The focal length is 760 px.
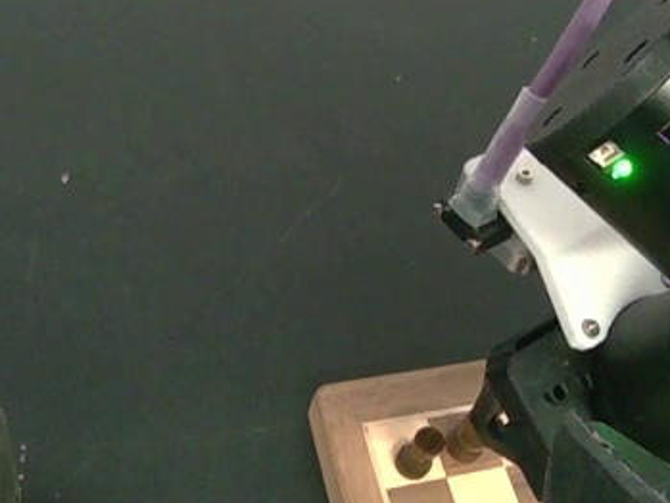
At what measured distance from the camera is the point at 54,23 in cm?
52.9

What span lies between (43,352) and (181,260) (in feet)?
0.305

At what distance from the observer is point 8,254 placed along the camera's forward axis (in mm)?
418

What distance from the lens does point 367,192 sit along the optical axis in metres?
0.490

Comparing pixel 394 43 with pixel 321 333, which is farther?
pixel 394 43

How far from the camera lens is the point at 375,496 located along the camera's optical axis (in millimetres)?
358

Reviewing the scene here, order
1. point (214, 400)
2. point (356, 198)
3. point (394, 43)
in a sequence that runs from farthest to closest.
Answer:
point (394, 43) → point (356, 198) → point (214, 400)

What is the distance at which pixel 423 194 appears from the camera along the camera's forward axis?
498mm

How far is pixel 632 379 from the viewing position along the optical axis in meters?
0.230

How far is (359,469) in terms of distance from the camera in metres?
0.363

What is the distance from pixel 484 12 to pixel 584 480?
587 mm

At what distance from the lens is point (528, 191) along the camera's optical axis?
0.256 m

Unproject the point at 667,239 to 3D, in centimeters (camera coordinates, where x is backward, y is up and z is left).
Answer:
(-16.9, 0.3, -7.2)

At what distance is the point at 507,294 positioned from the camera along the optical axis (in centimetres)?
46.5

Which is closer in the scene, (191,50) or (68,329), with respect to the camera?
(68,329)

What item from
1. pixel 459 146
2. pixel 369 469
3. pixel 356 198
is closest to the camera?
pixel 369 469

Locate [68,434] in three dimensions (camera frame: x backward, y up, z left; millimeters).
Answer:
(-369, -91, 132)

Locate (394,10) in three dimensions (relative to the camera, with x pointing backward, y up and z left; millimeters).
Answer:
(-603, 196, -48)

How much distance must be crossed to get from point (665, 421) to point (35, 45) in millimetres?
467

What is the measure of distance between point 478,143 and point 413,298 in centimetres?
14.3

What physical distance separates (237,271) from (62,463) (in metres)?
0.141

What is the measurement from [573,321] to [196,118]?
0.326 metres

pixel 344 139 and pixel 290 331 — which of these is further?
pixel 344 139
